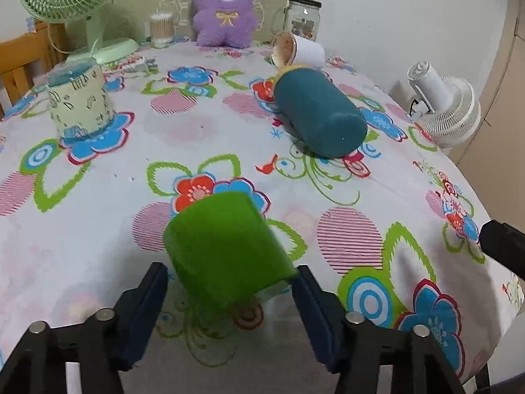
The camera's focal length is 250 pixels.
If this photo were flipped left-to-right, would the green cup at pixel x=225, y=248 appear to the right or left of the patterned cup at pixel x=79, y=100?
Left.

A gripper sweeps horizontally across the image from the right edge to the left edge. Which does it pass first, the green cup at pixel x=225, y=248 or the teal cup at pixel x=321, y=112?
The teal cup.

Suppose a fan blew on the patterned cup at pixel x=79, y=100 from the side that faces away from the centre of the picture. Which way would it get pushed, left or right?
Right.

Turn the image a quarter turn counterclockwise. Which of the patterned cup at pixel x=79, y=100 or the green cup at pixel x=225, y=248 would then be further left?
The patterned cup.

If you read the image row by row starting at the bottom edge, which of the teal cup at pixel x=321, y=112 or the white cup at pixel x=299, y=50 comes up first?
The teal cup.

